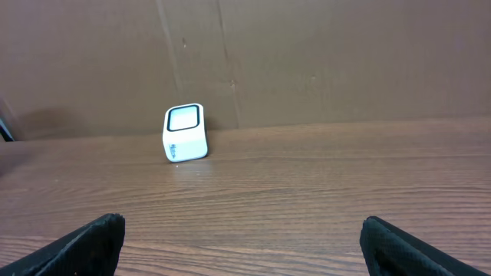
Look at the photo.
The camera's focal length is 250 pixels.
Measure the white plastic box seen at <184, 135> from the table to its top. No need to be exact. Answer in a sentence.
I'd say 9cm.
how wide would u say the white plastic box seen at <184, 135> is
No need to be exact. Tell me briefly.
Around 9cm across.
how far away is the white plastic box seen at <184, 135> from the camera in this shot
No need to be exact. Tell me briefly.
About 50cm.
